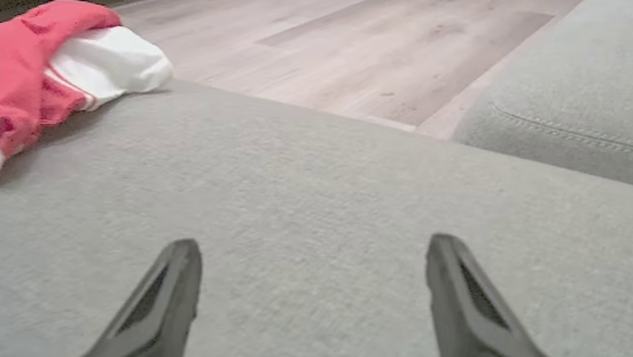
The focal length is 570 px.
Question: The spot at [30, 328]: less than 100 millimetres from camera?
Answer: nope

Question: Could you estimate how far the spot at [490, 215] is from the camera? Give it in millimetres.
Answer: 279 millimetres

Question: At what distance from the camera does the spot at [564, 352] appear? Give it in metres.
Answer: 0.195 metres

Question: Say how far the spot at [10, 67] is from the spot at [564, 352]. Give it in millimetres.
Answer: 347 millimetres

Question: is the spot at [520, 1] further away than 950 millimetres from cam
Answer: yep

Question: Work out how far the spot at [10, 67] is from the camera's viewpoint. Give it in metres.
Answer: 0.354 metres

